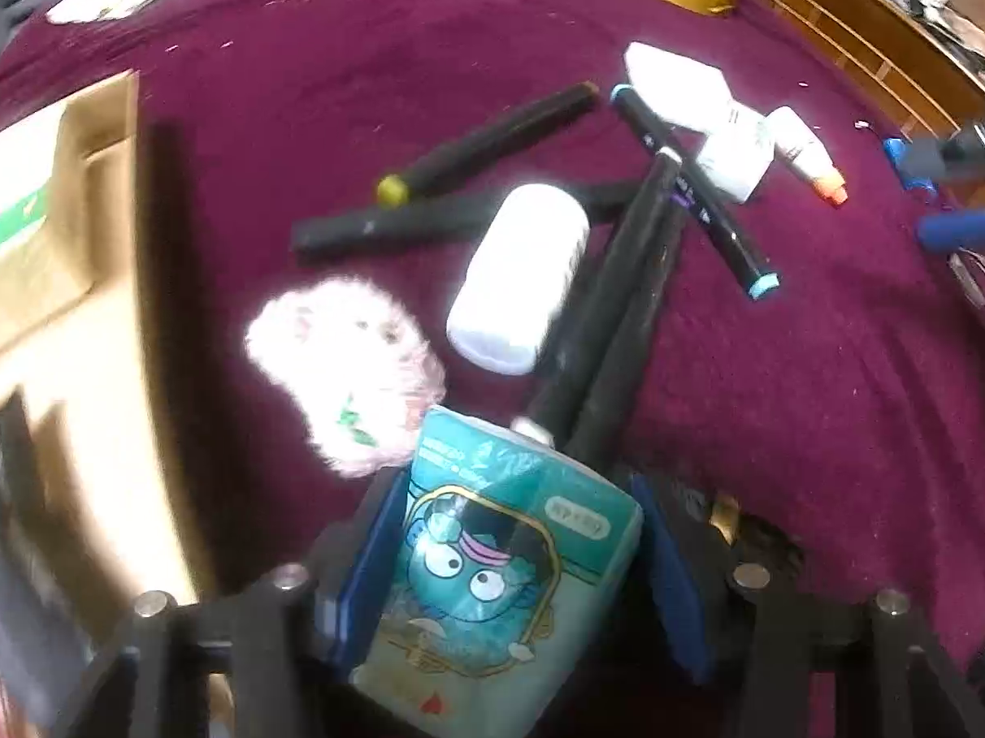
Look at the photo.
Before I do anything, I need to know how wide the white bottle is.
Answer:
3.3 centimeters.
From end to end, how long is the white bottle?
Answer:
6.7 centimeters.
Along the viewing direction, how far away is the whole tabletop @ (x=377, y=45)?
Answer:
25.5 centimeters.
Find which of the fuzzy pink pom-pom and the teal tissue pack lies farther from the camera.
Answer:
The fuzzy pink pom-pom.
